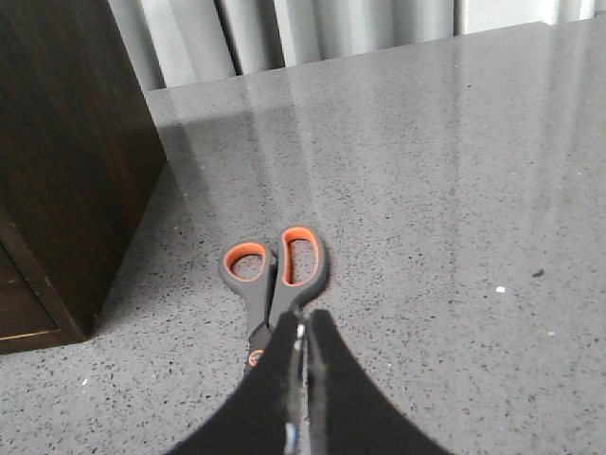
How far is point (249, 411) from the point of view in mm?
71

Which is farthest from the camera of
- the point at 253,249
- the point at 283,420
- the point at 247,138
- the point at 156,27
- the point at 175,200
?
the point at 156,27

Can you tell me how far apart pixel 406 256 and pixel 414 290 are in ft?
0.110

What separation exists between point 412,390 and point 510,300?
84 millimetres

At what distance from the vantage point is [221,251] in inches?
14.11

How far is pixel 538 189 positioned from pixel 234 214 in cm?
24.3

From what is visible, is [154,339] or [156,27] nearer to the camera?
[154,339]

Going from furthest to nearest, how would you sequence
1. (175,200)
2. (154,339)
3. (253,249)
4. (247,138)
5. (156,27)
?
(156,27), (247,138), (175,200), (253,249), (154,339)

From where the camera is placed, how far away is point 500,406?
221 millimetres

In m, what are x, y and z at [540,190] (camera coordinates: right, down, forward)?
(0.177, -0.021, 0.354)

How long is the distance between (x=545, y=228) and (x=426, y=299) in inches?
4.09

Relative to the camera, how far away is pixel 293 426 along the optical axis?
69 mm

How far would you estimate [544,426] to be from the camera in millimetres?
211

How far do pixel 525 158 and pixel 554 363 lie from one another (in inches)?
8.17

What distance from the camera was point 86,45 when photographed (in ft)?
1.168

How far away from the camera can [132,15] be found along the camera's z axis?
685mm

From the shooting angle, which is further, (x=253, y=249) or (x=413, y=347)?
(x=253, y=249)

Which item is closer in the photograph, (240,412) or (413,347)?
(240,412)

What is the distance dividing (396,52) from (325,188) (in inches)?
14.27

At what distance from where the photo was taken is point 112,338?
0.988ft

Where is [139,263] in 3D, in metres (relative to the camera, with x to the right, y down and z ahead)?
(-0.130, 0.036, 0.362)

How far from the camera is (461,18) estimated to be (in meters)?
0.683

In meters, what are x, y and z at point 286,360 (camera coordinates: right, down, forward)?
(-0.004, 0.027, 0.087)
